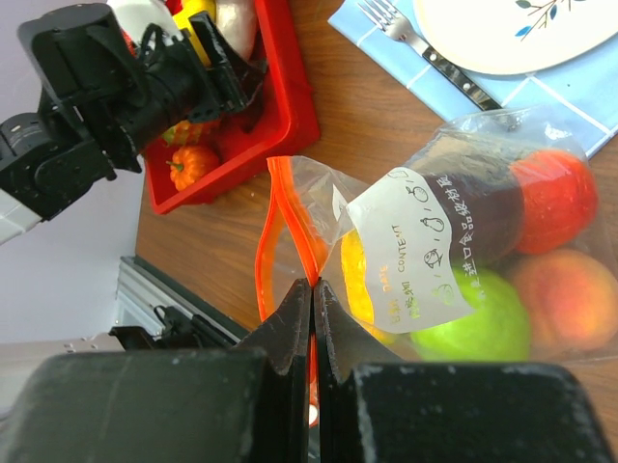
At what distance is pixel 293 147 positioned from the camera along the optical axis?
1.471 ft

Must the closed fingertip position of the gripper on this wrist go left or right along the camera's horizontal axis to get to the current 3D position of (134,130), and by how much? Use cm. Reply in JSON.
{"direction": "left", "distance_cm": 15.9}

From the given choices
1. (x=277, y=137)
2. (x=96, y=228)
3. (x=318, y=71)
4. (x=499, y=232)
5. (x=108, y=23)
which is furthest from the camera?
(x=96, y=228)

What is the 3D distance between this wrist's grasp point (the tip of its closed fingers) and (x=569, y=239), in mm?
204

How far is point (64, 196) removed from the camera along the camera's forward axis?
0.313 meters

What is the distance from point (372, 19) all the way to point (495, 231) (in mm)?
306

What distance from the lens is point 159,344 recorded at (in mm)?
573

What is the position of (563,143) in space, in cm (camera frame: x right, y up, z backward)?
(19.7, 7.6, -30.0)

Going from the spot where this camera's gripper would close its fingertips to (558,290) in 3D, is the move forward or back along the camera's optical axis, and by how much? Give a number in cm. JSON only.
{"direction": "forward", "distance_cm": 10.4}

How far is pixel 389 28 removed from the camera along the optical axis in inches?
15.56

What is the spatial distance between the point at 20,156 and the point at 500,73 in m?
0.394

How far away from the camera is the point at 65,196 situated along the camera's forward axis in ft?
1.029

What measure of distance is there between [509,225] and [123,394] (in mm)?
231

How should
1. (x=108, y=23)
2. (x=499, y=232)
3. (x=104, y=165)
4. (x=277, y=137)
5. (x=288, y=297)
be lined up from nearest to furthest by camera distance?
(x=288, y=297) < (x=499, y=232) < (x=108, y=23) < (x=104, y=165) < (x=277, y=137)

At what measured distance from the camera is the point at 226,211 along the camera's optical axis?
0.579 meters

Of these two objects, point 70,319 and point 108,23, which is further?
point 70,319

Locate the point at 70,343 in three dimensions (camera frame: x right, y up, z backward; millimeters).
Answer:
(-318, -138, -486)

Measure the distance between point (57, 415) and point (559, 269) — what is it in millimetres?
291

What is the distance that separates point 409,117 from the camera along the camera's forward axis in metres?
0.393

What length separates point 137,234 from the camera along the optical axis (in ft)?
2.477

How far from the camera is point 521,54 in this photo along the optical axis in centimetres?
31.8

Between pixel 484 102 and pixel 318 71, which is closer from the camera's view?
pixel 484 102

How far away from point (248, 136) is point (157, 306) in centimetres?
37.3

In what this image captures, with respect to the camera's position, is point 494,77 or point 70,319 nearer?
point 494,77

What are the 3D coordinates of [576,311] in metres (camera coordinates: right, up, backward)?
(0.177, -0.050, -0.255)

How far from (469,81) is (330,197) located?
0.809 ft

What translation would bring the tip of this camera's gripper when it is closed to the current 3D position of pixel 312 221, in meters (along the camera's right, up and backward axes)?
(0.000, 0.024, -0.005)
